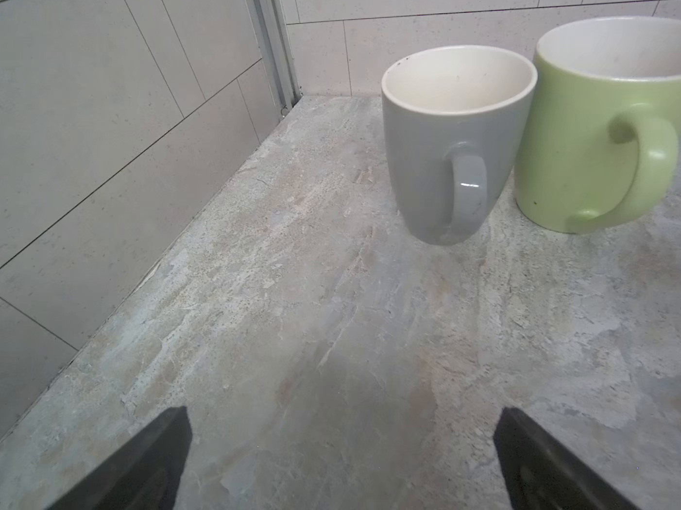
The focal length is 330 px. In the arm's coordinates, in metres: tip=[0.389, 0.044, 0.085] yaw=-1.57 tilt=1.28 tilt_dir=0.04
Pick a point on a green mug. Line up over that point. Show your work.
Green mug: pixel (597, 130)
Spot straight below the gripper: (368, 482)
Gap right in the image ≈ 0.131 m
Gap up in the image ≈ 0.118 m
Image right, in the arm's axes = (cos(yaw), sin(yaw)) = (cos(-1.57), sin(-1.57)) = (0.001, -1.000)
Image up, in the arm's axes = (-sin(yaw), cos(yaw)) = (1.000, 0.001)
Move = gap right · image right + gap up · image up = 0.131 · (0.001, -1.000) + 0.118 · (1.000, 0.001) = (0.118, -0.131) m
Target = tip + move = (0.389, 0.044) + (0.118, -0.131) = (0.507, -0.087) m
Length of the move = √(0.118² + (-0.131)²) = 0.176 m
Lined up to begin with (within 0.02 m)? 0.176 ≥ 0.02, so no
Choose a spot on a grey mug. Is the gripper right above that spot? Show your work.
Grey mug: pixel (447, 143)
Spot straight below the gripper: (368, 482)
Gap right in the image ≈ 0.054 m
Gap up in the image ≈ 0.111 m
Image right, in the arm's axes = (cos(yaw), sin(yaw)) = (cos(-1.57), sin(-1.57)) = (0.001, -1.000)
Image up, in the arm's axes = (-sin(yaw), cos(yaw)) = (1.000, 0.001)
Move = gap right · image right + gap up · image up = 0.054 · (0.001, -1.000) + 0.111 · (1.000, 0.001) = (0.111, -0.054) m
Target = tip + move = (0.389, 0.044) + (0.111, -0.054) = (0.500, -0.010) m
Length of the move = √(0.111² + (-0.054)²) = 0.123 m
Lined up (within 0.02 m)? 0.123 ≥ 0.02, so no
